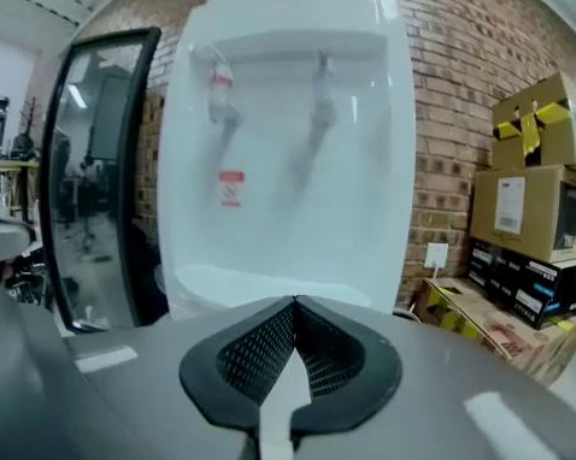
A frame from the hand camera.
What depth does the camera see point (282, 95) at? 17.8 cm, roughly.
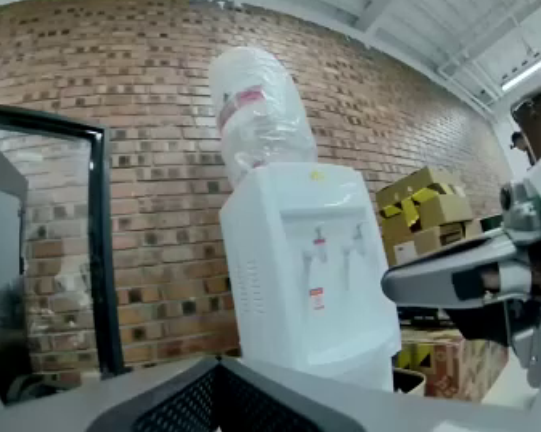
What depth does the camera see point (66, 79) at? 74.5 cm, roughly.
